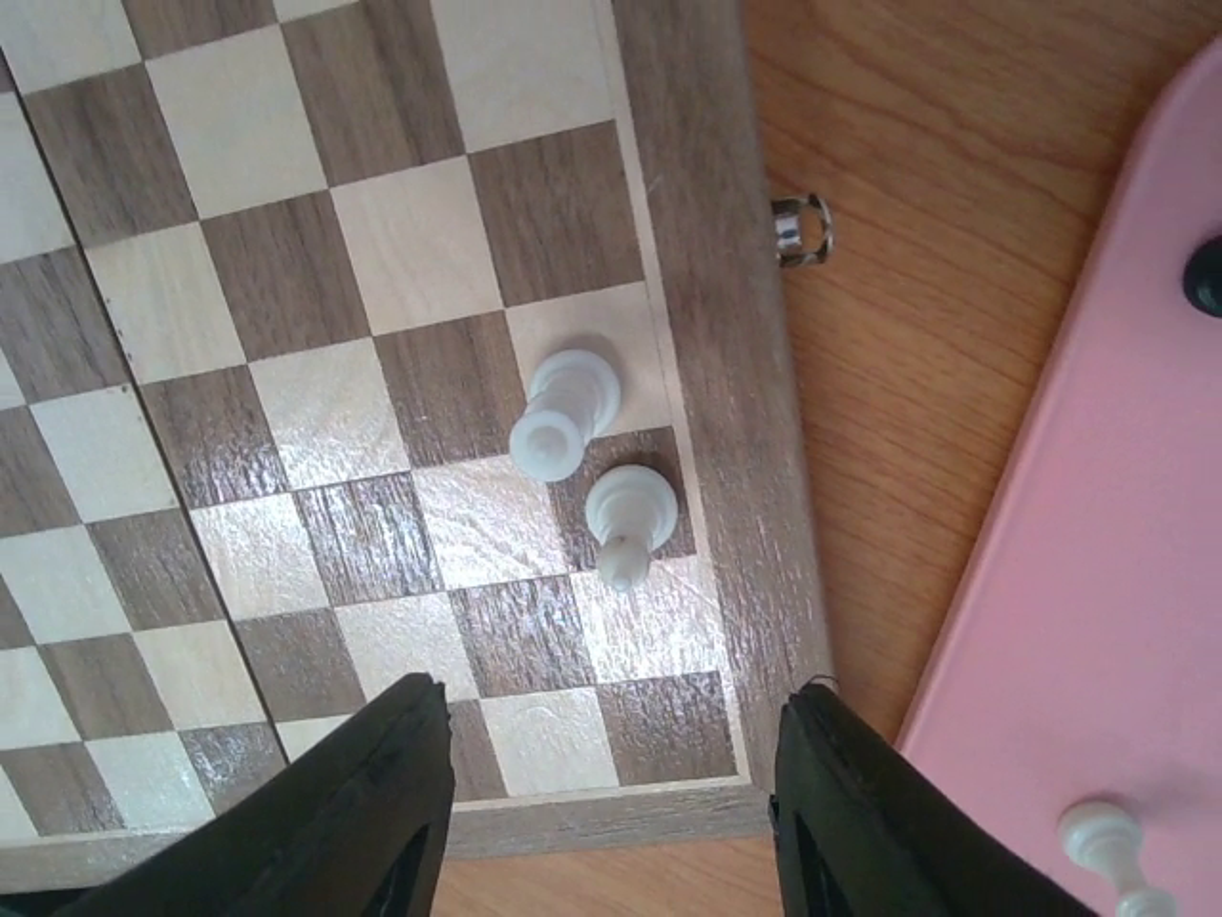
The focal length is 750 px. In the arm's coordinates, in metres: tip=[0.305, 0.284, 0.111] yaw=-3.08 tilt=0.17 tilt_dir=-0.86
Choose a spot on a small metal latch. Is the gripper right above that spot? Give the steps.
Small metal latch: at (787, 211)
Spot straight below the gripper: (648, 564)
Offset right in the image ≈ 0.024 m
Offset up in the image ≈ 0.063 m
Image right, in the arm's axes = (cos(yaw), sin(yaw)) = (cos(-3.08), sin(-3.08)) = (-0.998, -0.062)
Image up, in the arm's axes = (-sin(yaw), cos(yaw)) = (0.062, -0.998)
Move = offset right × image right + offset up × image up = 0.024 × (-0.998, -0.062) + 0.063 × (0.062, -0.998) = (-0.020, -0.064) m
Target = tip + move = (0.305, 0.284) + (-0.020, -0.064) = (0.285, 0.220) m
Length of the move = √((-0.020)² + (-0.064)²) = 0.067 m
Lined up (within 0.02 m)? 0.067 ≥ 0.02, so no
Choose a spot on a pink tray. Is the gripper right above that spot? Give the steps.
Pink tray: at (1072, 686)
Spot straight below the gripper: (648, 564)
Offset right in the image ≈ 0.107 m
Offset up in the image ≈ -0.054 m
Image right, in the arm's axes = (cos(yaw), sin(yaw)) = (cos(-3.08), sin(-3.08)) = (-0.998, -0.062)
Image up, in the arm's axes = (-sin(yaw), cos(yaw)) = (0.062, -0.998)
Move = offset right × image right + offset up × image up = 0.107 × (-0.998, -0.062) + (-0.054) × (0.062, -0.998) = (-0.110, 0.047) m
Target = tip + move = (0.305, 0.284) + (-0.110, 0.047) = (0.195, 0.331) m
Length of the move = √((-0.110)² + 0.047²) = 0.120 m
Lined up (within 0.02 m)? 0.120 ≥ 0.02, so no
